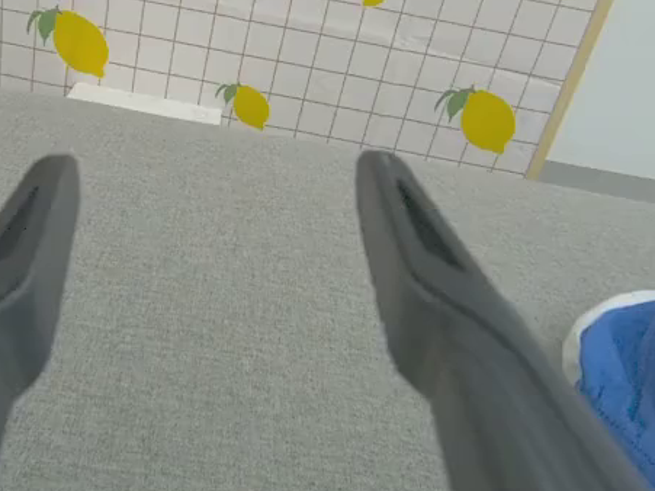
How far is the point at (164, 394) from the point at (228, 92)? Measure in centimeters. 75 cm
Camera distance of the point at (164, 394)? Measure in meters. 0.28 m
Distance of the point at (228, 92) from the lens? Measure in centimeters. 97 cm
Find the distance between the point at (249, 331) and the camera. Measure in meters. 0.31 m
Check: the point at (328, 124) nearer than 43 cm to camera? No
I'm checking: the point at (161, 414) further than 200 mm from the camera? Yes
